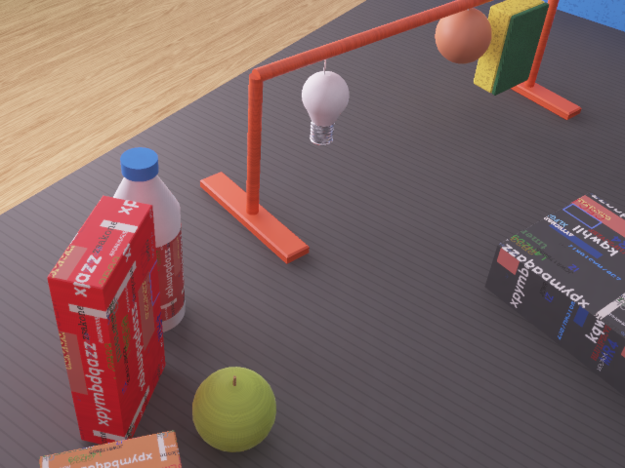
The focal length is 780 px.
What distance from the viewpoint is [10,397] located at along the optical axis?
2.196ft

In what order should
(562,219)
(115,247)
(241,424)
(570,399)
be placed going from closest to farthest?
(115,247)
(241,424)
(570,399)
(562,219)

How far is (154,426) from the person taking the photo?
658 millimetres

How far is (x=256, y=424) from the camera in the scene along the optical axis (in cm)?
61.2

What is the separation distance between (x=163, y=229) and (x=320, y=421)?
0.212 metres

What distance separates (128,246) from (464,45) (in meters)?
0.526

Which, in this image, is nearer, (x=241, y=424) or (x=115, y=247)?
(x=115, y=247)

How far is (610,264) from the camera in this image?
2.501 ft

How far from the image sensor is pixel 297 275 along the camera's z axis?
806mm

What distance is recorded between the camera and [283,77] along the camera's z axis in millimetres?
1104

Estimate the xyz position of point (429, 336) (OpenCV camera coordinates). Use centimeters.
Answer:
(11.2, 9.9, 75.5)

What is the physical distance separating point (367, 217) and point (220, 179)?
174 mm

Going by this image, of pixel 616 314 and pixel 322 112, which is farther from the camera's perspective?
pixel 322 112

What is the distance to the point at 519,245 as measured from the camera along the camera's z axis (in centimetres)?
77.5

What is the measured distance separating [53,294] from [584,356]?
19.04 inches

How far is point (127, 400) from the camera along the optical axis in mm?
615

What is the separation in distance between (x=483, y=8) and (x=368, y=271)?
0.697 m

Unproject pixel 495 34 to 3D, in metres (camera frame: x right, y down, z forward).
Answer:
(0.223, -0.243, 0.954)

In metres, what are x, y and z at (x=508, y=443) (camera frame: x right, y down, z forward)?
(0.167, 0.179, 0.670)

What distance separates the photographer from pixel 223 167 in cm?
93.6

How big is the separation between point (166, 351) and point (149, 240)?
163 mm

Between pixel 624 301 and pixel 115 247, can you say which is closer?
pixel 115 247

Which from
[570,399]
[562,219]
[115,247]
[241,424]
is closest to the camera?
[115,247]
